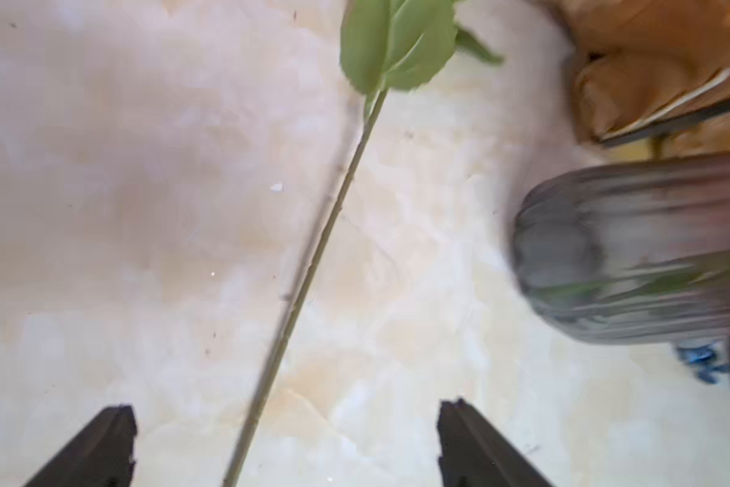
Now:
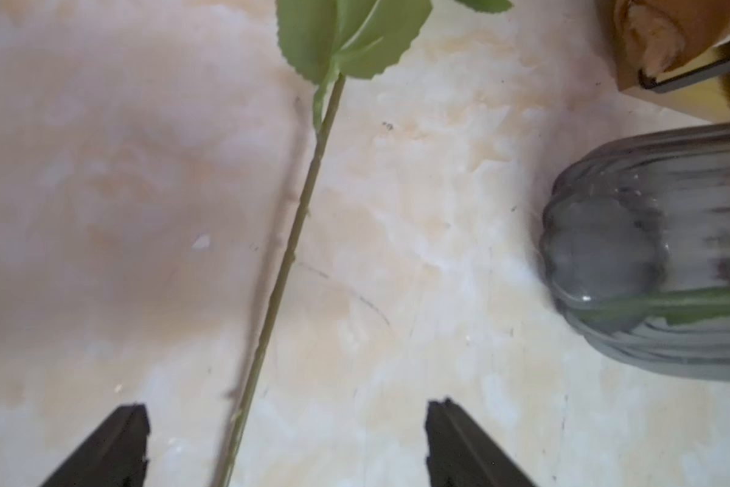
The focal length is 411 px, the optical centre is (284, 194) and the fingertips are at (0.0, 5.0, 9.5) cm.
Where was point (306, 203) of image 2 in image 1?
[352, 174]
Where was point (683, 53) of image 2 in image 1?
[620, 120]
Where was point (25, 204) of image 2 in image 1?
[164, 136]
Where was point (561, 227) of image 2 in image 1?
[529, 225]
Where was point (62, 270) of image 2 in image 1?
[184, 185]
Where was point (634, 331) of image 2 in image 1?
[578, 309]
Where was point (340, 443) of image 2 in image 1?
[359, 352]
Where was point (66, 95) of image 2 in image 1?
[197, 68]
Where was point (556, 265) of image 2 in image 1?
[523, 256]
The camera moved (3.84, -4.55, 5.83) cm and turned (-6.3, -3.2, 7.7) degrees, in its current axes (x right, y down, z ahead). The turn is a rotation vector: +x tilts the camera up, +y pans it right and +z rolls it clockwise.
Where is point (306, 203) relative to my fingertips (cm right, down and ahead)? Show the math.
Match in image 1: (352, 174)
Lens distortion: small
Without the rotation = (352, 174) rotated by (6.3, 3.2, -7.7) degrees = (370, 117)
Disparity in y = 117 - 203 = -86 px
Pixels from centre = 117 - 194 = -77 px
Depth = (focal length * move down - pixels from centre * move ahead) / disparity = (411 * (-4.55) - (-77) * 5.83) / (-86) = (-1870.05 - (-448.91)) / (-86) = -1421.14 / (-86) = 16.5 cm
Right of the camera = (x - centre x) * depth / focal length = (306 - 284) * 16.5 / 411 = 0.9 cm
Down from the camera = (y - centre y) * depth / focal length = (203 - 194) * 16.5 / 411 = 0.4 cm
From the fingertips = (right, down, depth) - fingertips = (0.9, 0.4, 16.5) - (0.0, 5.0, 9.5) = (0.9, -4.6, 7.0) cm
Between the fingers? no
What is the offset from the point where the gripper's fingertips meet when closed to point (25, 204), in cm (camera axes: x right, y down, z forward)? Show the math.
Match in image 1: (164, 136)
Lens distortion: small
Without the rotation = (164, 136) rotated by (6.3, 3.2, -7.7) degrees = (177, 106)
Disparity in x = 177 - 25 = 152 px
Pixels from centre = 177 - 284 = -107 px
Depth = (focal length * move right - pixels from centre * move ahead) / disparity = (411 * 3.84 - (-107) * 5.83) / 152 = (1578.24 - (-623.81)) / 152 = 2202.05 / 152 = 14.5 cm
Right of the camera = (x - centre x) * depth / focal length = (25 - 284) * 14.5 / 411 = -9.1 cm
Down from the camera = (y - centre y) * depth / focal length = (204 - 194) * 14.5 / 411 = 0.4 cm
From the fingertips = (right, down, depth) - fingertips = (-9.1, 0.4, 14.5) - (0.0, 5.0, 9.5) = (-9.1, -4.6, 5.0) cm
Between the fingers? no
